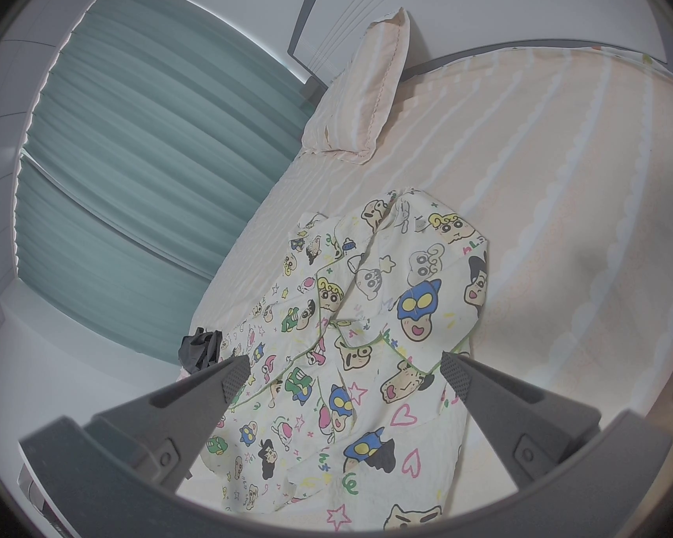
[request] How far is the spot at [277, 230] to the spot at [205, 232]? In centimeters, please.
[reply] 120.7 cm.
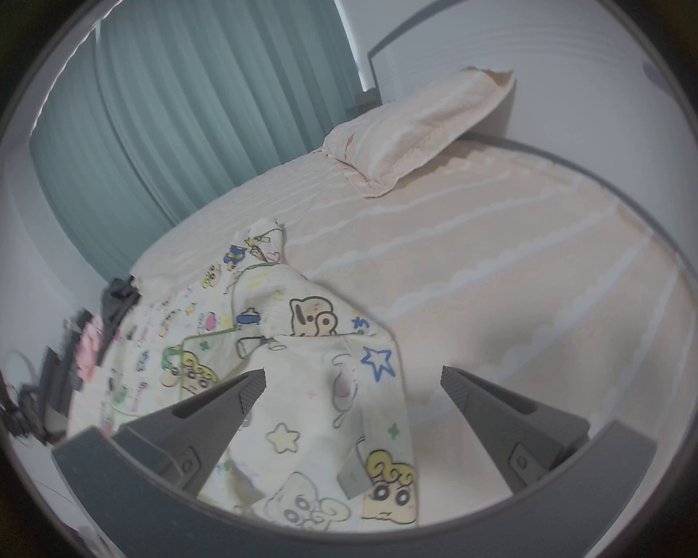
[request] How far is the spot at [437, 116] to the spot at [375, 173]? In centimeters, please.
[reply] 17.5 cm.
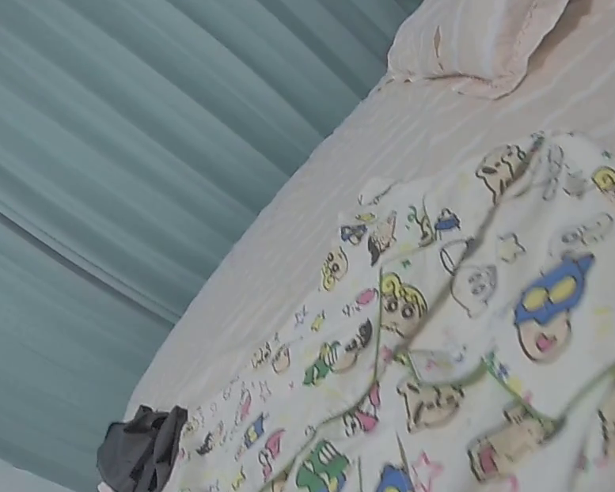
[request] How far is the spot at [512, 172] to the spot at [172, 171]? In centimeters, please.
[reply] 159.3 cm.
